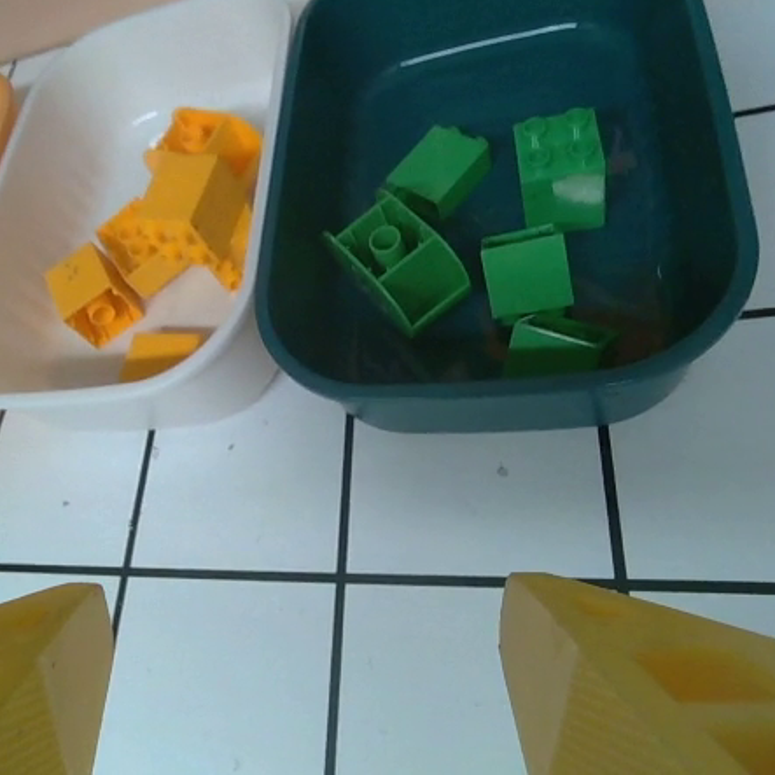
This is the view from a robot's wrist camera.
<question>Find the teal tray near (474, 32) in the image. Is the white tray near (210, 49) to the right or left of it? Format: JSON</question>
<answer>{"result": "left"}</answer>
<question>Considering only vertical motion in the image, which direction moves the gripper away from the white tray near (210, 49)? Format: JSON</question>
<answer>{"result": "down"}</answer>
<question>Would a 16cm advance of the gripper push its fingertips past the spot where they're even with the teal tray near (474, 32)? Format: JSON</question>
<answer>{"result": false}</answer>
